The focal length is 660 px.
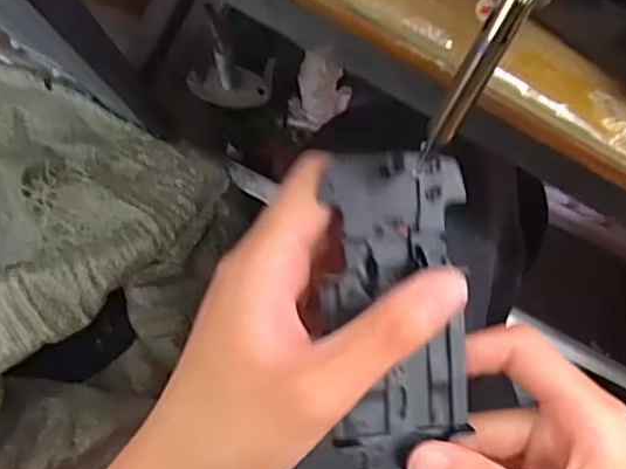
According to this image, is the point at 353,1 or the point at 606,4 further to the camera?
the point at 353,1

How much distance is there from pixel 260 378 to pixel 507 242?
294 mm

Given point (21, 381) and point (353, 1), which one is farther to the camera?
point (21, 381)

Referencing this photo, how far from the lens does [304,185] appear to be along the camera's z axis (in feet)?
0.681

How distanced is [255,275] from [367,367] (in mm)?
43

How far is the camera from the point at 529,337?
0.211m

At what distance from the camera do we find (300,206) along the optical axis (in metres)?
0.206

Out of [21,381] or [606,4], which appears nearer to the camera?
[606,4]

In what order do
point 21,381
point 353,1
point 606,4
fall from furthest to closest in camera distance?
point 21,381 → point 353,1 → point 606,4

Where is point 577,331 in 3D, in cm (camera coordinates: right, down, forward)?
(42.3, 15.5, 99.5)

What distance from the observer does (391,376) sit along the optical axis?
0.211 m

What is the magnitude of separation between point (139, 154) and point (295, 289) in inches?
20.03

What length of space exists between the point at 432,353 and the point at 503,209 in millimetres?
236

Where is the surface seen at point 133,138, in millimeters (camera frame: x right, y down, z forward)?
(-169, -86, 698)

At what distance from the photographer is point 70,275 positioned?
1.890ft

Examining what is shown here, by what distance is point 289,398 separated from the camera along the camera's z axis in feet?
0.587

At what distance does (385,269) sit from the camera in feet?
0.696

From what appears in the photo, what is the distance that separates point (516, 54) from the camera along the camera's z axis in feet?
0.651

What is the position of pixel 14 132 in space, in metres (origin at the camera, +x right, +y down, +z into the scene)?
(-0.302, -0.096, 0.757)

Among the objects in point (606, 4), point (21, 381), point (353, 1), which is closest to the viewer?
point (606, 4)

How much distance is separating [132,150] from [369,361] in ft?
1.780

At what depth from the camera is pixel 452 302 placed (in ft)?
0.617

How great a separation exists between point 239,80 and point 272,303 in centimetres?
48.2
